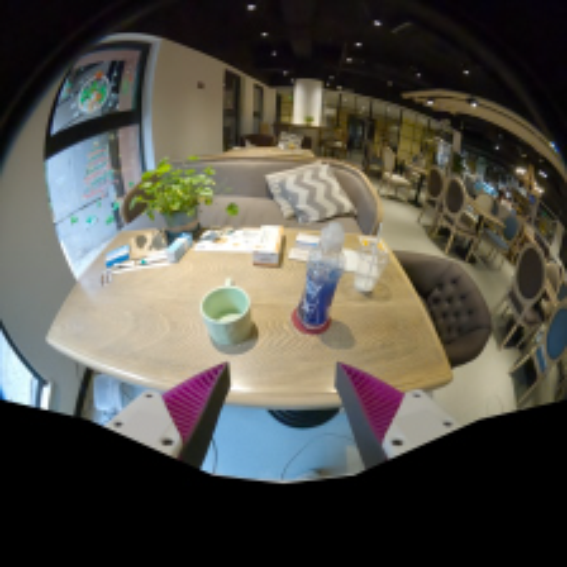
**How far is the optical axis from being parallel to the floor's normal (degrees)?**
48

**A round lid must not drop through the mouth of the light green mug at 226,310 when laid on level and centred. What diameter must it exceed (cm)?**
9

